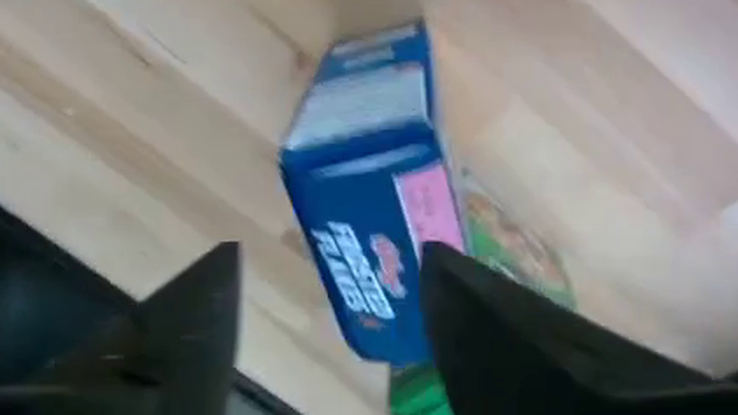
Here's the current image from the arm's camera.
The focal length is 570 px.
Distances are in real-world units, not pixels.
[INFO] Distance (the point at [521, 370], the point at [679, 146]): 22.2cm
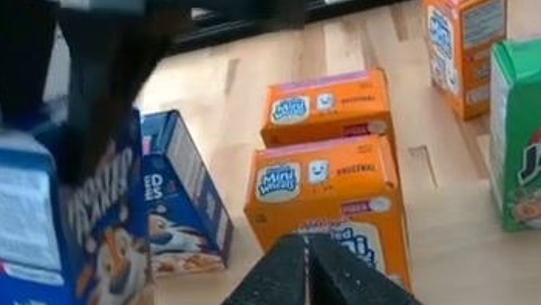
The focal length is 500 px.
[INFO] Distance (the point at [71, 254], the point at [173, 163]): 11.6cm
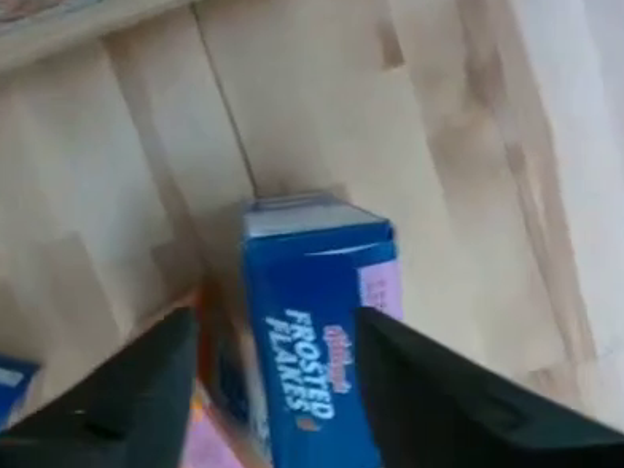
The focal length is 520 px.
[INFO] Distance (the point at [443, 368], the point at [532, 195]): 21.8cm
